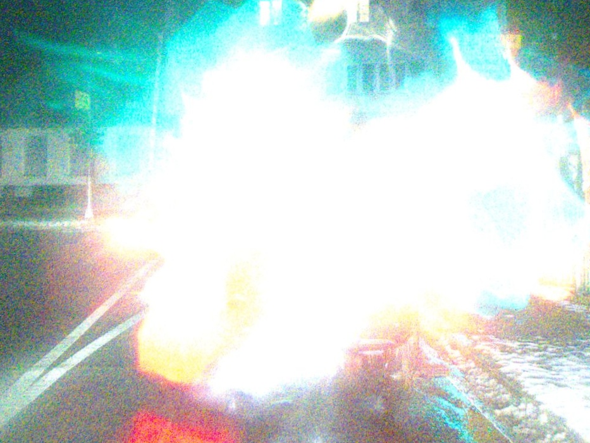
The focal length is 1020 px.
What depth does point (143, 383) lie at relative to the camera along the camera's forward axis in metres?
7.72

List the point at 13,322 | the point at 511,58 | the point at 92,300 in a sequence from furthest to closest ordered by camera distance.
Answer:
the point at 511,58 > the point at 92,300 > the point at 13,322

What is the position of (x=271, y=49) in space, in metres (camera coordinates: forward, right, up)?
(48.33, -1.11, 7.82)

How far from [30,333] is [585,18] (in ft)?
24.9

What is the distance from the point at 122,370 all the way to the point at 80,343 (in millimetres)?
1564

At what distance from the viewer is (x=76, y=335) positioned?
10.1m

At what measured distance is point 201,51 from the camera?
160 ft

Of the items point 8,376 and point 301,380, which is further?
point 8,376

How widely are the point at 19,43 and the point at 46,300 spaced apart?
5827 centimetres

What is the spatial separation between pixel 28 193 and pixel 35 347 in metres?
40.7

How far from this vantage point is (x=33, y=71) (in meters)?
66.7

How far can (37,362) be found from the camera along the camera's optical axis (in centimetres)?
866

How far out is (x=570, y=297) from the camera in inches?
489

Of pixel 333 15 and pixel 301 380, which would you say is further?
pixel 333 15

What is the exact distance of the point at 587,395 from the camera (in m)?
6.86

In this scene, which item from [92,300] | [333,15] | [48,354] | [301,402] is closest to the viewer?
[301,402]

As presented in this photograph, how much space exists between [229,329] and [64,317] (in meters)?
4.72

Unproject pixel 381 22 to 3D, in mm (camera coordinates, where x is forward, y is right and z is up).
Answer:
(47548, 4050, 8885)

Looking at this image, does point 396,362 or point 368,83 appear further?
point 368,83

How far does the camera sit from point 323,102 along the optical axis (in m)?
47.9

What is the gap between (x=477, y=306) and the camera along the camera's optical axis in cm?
1156

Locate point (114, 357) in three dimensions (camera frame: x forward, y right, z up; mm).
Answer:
(8924, -1572, -1122)

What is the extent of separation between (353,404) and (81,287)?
851 centimetres
